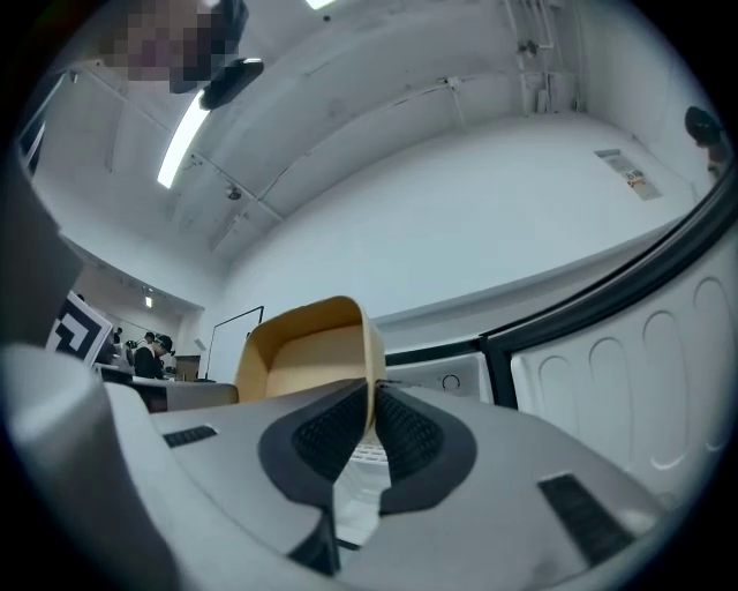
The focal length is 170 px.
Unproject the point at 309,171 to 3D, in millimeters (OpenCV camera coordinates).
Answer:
(-635, -1301, 1594)

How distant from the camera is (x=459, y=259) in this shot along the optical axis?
0.797 meters

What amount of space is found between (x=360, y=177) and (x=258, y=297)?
5.275 ft

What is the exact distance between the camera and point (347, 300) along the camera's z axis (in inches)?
5.70

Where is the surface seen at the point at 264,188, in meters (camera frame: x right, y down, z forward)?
(-1.198, -1.197, 1.652)

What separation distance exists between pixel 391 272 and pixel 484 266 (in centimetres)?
48.1

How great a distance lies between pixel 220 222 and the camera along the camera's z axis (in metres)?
2.171

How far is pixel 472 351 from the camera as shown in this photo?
0.250 m

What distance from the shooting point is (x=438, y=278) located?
2.676 ft

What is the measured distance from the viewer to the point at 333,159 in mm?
1511

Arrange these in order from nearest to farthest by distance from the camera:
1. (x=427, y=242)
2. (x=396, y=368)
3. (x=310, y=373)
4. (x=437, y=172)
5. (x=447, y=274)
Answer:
(x=310, y=373) → (x=396, y=368) → (x=447, y=274) → (x=427, y=242) → (x=437, y=172)

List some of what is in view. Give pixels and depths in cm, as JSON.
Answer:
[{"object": "container", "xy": [303, 352], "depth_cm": 16.4}]

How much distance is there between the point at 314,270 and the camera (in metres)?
1.315

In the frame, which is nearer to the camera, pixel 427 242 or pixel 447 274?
pixel 447 274

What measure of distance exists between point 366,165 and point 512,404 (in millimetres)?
2062

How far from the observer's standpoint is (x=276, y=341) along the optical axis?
7.02 inches

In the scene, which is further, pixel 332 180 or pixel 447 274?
pixel 332 180

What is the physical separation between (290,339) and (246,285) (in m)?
2.303
